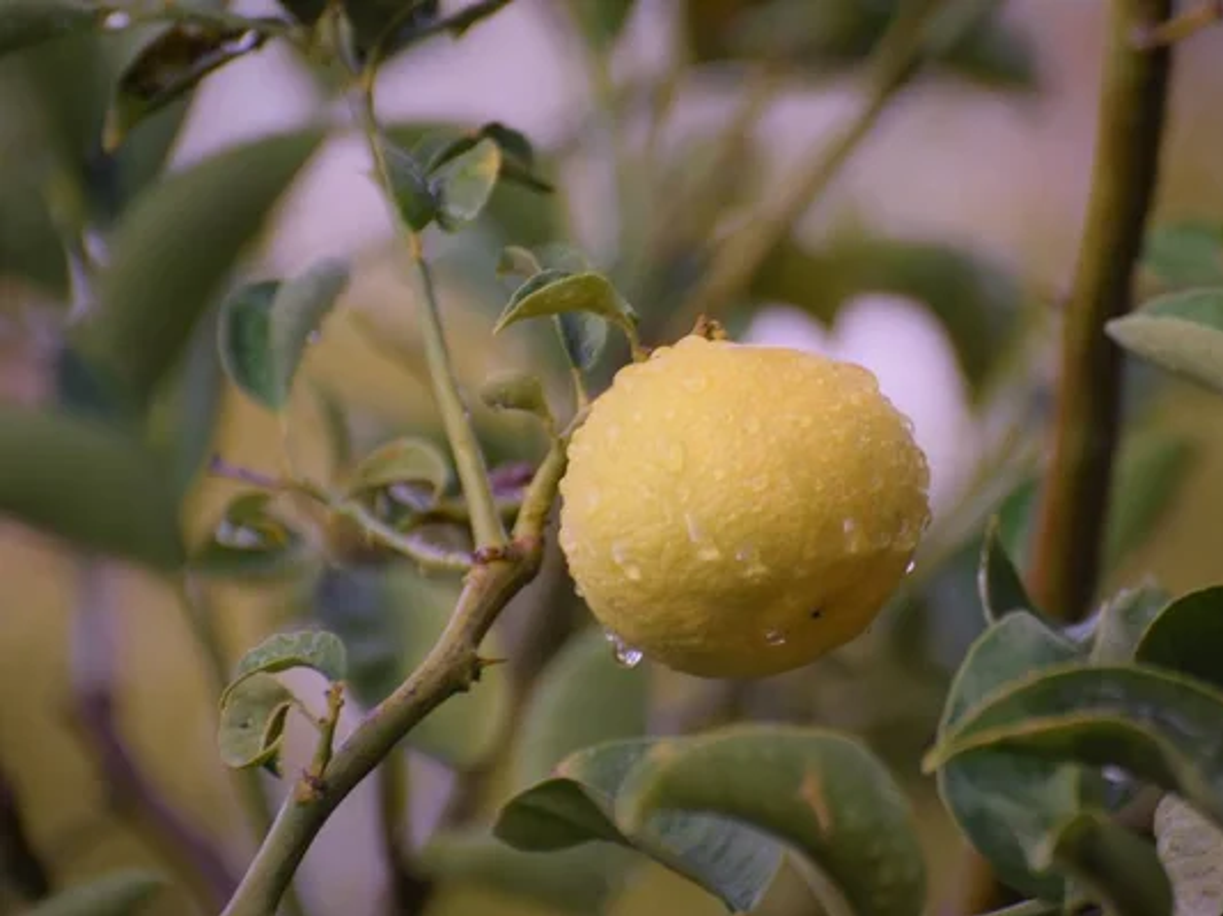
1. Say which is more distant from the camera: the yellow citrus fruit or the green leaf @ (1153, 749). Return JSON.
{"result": "yellow citrus fruit"}
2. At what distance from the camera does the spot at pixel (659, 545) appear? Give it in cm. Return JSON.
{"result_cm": 44.1}
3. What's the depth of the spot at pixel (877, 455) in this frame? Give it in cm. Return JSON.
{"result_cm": 45.1}
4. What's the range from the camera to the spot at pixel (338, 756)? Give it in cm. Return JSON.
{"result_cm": 41.4}
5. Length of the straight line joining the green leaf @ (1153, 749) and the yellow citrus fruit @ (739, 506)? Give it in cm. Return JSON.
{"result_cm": 9.8}
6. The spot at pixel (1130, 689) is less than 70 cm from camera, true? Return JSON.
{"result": true}
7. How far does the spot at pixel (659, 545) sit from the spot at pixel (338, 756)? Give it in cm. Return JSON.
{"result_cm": 7.1}
